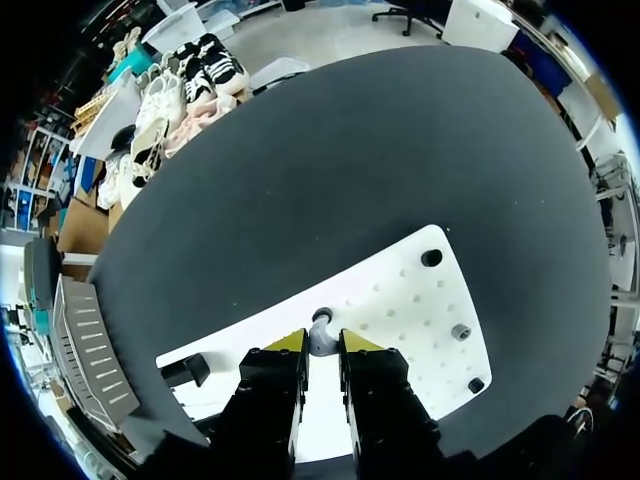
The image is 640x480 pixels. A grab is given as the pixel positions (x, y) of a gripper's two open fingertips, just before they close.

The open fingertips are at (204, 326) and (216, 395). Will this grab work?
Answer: Yes

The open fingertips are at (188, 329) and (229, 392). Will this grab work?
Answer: Yes

